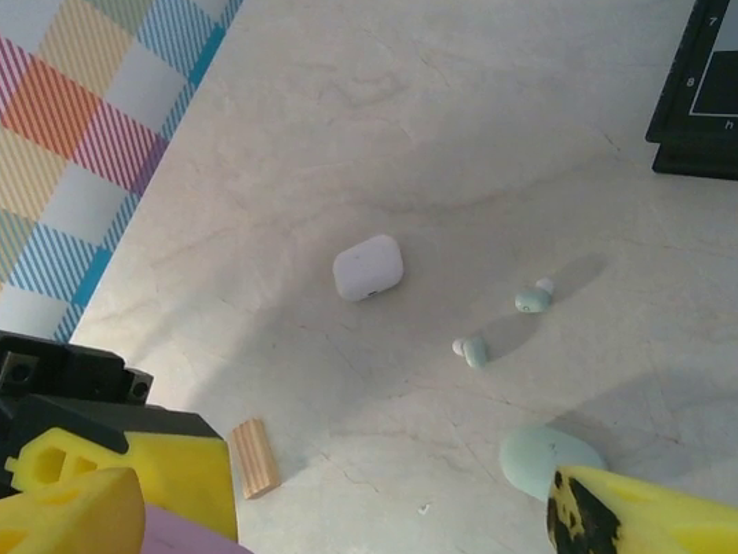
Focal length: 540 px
* **viewer distance to point column 531, row 116 (cm):** 42.1
* **viewer distance to point column 94, row 502 (cm):** 7.4
* **viewer distance to point column 327, row 128 (cm):** 53.5
* **viewer distance to point column 691, row 525 (cm):** 7.1
* **viewer distance to point column 96, row 2 (cm):** 62.2
* **viewer distance to point column 140, row 432 (cm):** 13.9
